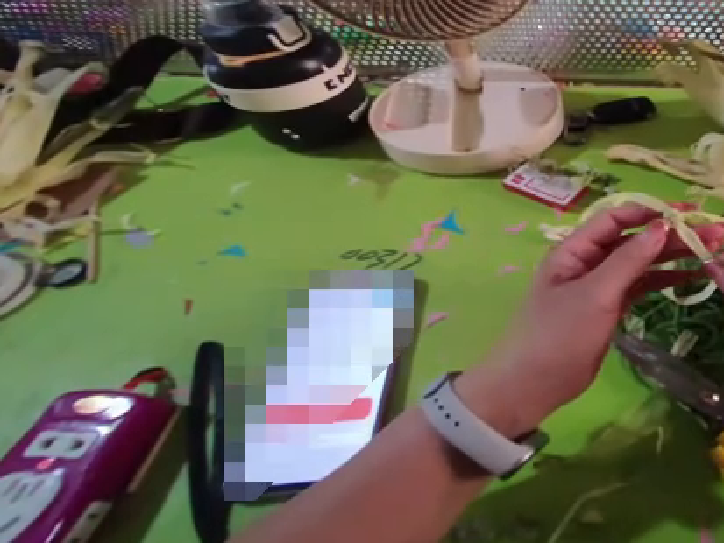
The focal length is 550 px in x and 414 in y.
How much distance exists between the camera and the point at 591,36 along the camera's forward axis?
544 millimetres

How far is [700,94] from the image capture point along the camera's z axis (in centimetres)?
41.4

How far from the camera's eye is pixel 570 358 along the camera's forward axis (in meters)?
0.264

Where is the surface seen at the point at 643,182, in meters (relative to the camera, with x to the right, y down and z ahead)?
(0.233, -0.092, 0.452)

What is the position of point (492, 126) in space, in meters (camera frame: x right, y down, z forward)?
(0.104, -0.171, 0.507)

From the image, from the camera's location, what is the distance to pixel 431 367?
42.7 cm

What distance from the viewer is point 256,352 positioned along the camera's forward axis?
0.471 m

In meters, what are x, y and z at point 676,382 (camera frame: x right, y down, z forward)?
(0.188, 0.102, 0.342)

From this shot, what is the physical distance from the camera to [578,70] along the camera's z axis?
1.851ft

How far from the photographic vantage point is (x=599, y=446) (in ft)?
1.132

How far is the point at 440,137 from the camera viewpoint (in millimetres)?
521

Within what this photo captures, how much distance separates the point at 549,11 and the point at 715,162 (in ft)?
1.084

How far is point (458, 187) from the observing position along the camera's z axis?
519 millimetres
